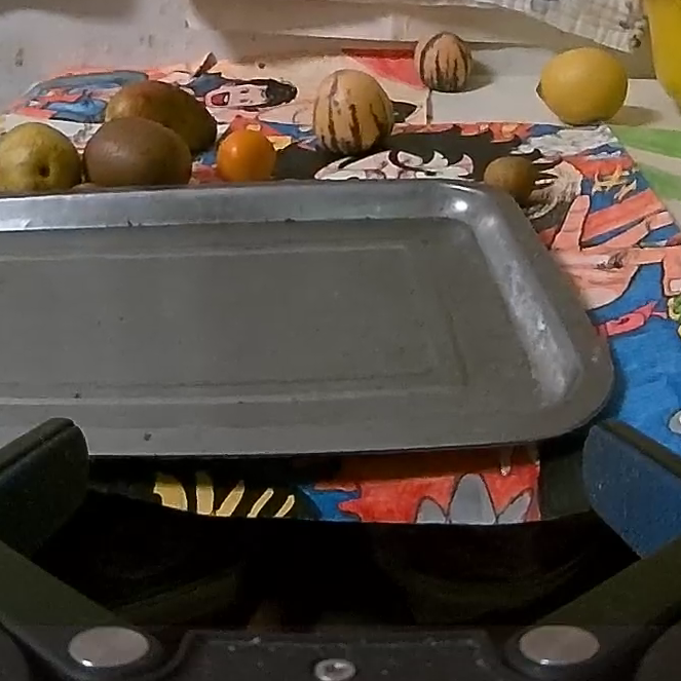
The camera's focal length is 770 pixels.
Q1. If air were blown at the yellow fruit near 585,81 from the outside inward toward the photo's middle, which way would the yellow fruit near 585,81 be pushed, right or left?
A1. Left

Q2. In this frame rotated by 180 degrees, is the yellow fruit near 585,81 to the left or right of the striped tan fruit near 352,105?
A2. Left

